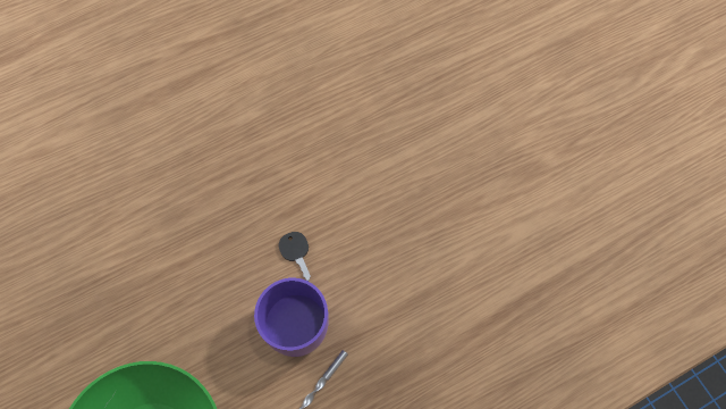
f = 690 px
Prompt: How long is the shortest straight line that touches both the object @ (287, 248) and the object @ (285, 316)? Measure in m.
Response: 0.012 m

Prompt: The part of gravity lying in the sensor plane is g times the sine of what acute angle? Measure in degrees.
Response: 22°

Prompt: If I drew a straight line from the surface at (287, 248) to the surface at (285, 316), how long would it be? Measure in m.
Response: 0.063 m

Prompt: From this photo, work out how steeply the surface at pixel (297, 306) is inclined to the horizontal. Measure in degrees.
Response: 0°

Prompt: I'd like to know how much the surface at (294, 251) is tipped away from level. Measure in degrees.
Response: 0°

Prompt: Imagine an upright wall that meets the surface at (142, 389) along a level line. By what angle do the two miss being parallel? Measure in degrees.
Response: 53°

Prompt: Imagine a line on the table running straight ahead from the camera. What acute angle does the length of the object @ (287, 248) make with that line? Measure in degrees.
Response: 24°

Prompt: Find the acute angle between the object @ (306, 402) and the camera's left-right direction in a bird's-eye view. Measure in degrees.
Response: 52°

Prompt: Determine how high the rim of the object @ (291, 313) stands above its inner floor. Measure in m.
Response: 0.041 m

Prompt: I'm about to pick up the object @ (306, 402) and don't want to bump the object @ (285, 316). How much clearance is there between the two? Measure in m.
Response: 0.018 m

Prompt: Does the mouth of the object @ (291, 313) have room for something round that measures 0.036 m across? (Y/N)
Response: Y

